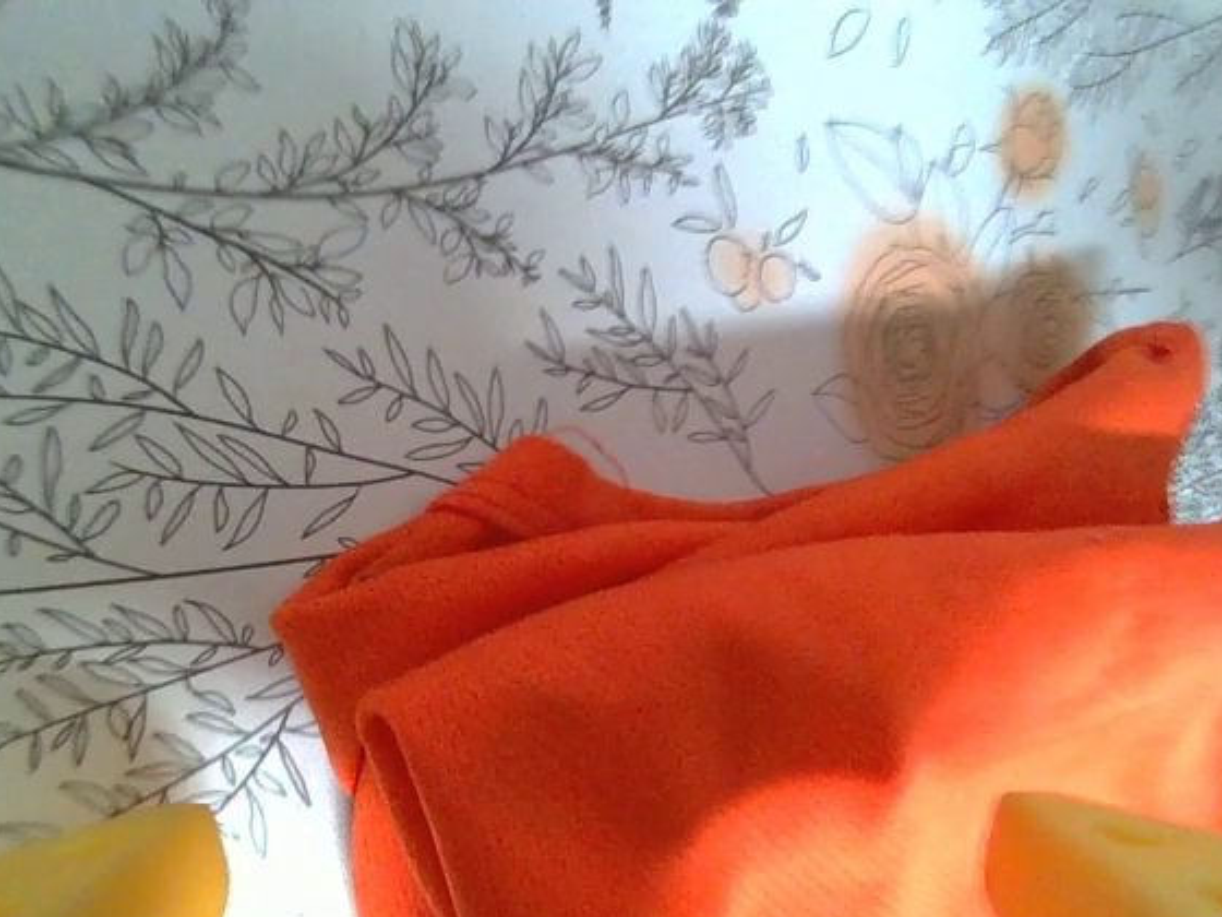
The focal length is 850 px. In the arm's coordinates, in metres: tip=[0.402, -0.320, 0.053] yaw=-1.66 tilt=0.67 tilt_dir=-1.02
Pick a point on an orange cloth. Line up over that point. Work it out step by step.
Orange cloth: pixel (677, 758)
Going straight down, the gripper lands at: (606, 836)
Offset right in the image ≈ 0.009 m
Offset up in the image ≈ 0.007 m
Image right, in the arm's axes = (cos(yaw), sin(yaw)) = (cos(-1.66), sin(-1.66)) = (-0.089, -0.996)
Image up, in the arm's axes = (-sin(yaw), cos(yaw)) = (0.996, -0.089)
Move = offset right × image right + offset up × image up = 0.009 × (-0.089, -0.996) + 0.007 × (0.996, -0.089) = (0.006, -0.010) m
Goal = tip + move = (0.402, -0.320) + (0.006, -0.010) = (0.408, -0.330) m
Length of the move = √(0.006² + (-0.010)²) = 0.012 m
Lined up before moving (within 0.02 m)? 0.012 < 0.02, so yes
